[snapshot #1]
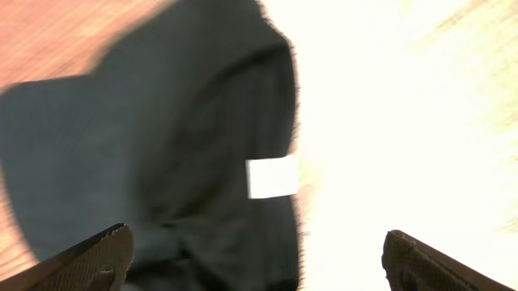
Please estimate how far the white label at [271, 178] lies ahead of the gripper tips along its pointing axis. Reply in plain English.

Close to 10.5cm.

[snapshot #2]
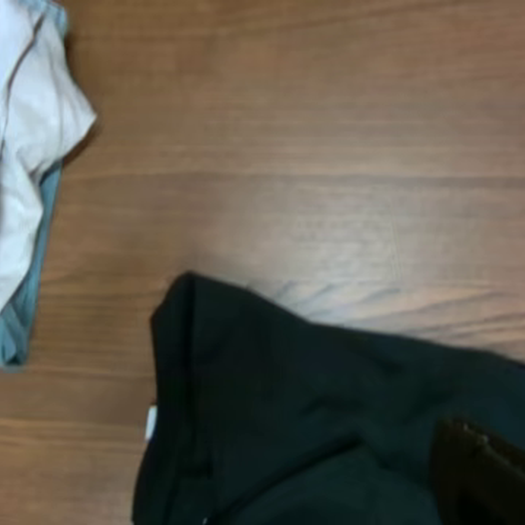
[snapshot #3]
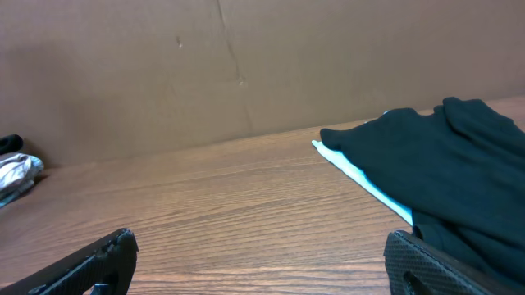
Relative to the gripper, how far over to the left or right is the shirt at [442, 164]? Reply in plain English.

Probably 25.5cm to the right.

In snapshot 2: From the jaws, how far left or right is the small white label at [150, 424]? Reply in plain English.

That's 4.4cm to the left.

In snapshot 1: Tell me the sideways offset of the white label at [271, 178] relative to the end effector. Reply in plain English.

That's 1.0cm to the right.

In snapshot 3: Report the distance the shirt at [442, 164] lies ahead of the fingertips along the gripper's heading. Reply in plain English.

Around 25.8cm to go.

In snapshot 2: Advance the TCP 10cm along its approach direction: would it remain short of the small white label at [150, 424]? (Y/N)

Y

